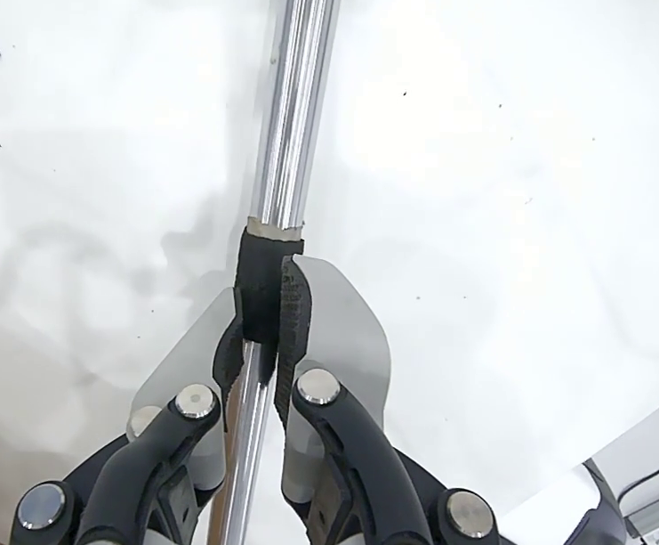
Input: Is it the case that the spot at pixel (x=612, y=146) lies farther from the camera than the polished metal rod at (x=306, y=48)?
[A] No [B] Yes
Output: B
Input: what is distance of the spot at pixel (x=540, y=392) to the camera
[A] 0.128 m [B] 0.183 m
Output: B
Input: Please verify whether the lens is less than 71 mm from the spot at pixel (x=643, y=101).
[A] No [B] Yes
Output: A
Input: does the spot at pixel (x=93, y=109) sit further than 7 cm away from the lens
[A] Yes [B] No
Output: A
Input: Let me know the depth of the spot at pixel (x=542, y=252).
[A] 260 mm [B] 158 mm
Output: B
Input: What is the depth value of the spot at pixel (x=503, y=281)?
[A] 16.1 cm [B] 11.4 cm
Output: A
